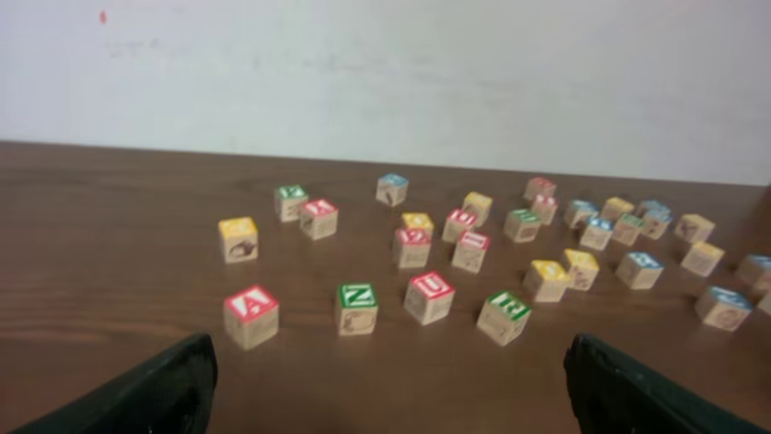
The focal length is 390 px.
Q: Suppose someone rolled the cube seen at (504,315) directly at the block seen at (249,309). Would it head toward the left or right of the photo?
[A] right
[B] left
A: [B] left
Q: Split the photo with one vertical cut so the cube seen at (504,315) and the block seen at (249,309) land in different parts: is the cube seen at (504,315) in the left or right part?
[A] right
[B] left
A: [A] right
